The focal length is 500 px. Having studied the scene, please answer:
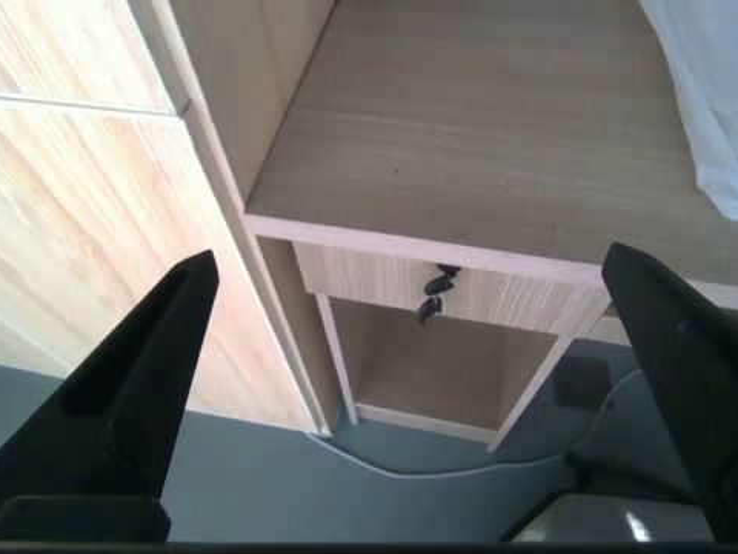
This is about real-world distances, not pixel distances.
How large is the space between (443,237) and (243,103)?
189 millimetres

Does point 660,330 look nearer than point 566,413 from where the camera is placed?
Yes

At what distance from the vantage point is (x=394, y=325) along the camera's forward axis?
1.01 meters

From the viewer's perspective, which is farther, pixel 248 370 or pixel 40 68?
pixel 248 370

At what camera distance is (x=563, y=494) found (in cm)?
95.1

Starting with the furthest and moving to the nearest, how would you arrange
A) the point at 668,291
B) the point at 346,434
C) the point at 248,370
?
the point at 346,434, the point at 248,370, the point at 668,291

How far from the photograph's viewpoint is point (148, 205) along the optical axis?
1.345 ft

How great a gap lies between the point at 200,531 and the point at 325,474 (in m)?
0.26

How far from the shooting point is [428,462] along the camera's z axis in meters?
1.00

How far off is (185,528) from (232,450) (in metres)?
0.17

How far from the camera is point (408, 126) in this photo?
0.47 meters

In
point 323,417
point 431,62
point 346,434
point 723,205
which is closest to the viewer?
point 723,205

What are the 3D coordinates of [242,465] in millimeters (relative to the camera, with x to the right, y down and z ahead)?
(-259, 386, 1008)

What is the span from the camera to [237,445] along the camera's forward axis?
40.47 inches

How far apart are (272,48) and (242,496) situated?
0.85m

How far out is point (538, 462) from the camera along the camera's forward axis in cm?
98.4

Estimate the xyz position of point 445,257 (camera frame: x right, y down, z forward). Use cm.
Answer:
(6.2, -1.5, 40.9)

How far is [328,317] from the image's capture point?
632 millimetres

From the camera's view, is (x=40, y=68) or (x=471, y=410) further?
(x=471, y=410)

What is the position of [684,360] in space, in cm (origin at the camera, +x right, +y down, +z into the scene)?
(6.1, 1.6, 9.7)

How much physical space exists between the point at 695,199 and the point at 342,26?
1.299 feet

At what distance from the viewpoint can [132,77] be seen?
0.989 feet

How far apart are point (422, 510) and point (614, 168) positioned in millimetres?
755
